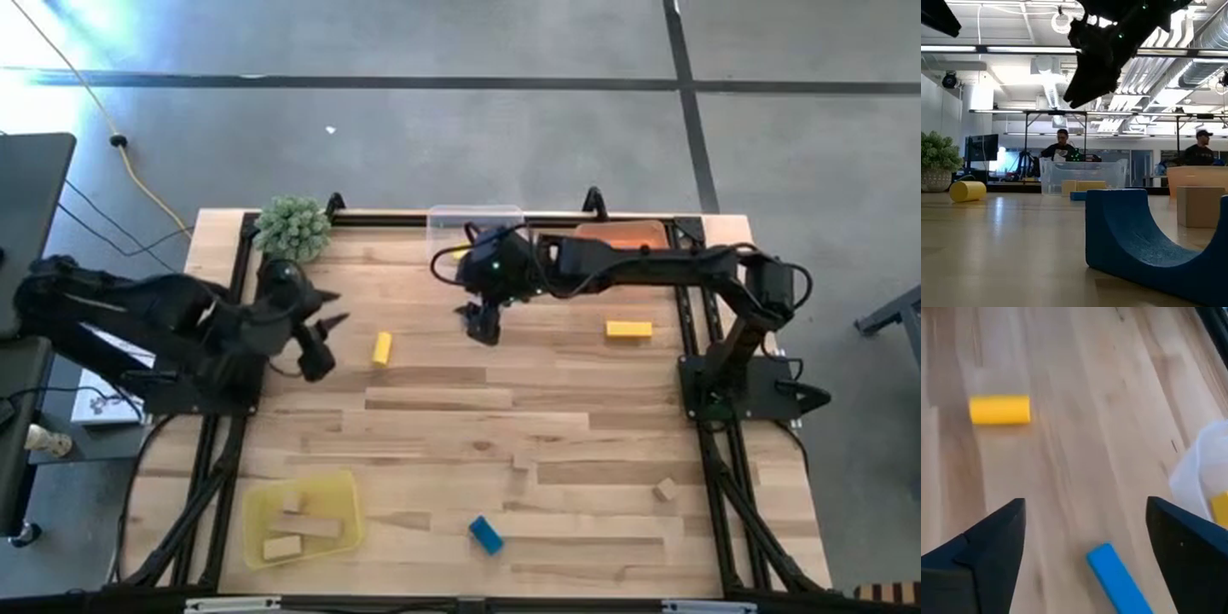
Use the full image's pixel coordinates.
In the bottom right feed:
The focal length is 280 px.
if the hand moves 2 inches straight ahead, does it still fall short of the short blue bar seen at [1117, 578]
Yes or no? yes
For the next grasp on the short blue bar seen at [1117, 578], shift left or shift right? Right, that's it.
